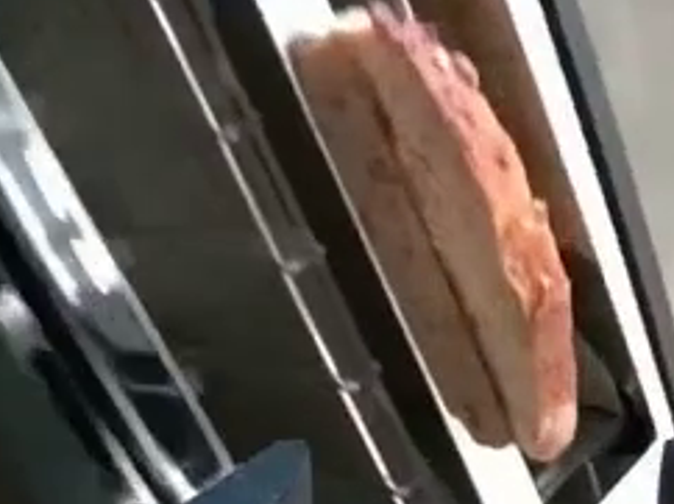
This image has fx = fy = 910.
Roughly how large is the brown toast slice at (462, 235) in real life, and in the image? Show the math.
True size ≈ 8.3 cm
Edge pixels: (359, 13), (562, 449)
Size in pixels = sqrt((562 - 359)^2 + (449 - 13)^2) = 481 px
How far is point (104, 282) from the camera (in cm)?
11.8
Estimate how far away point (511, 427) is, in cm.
16.2
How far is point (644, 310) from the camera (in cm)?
19.1
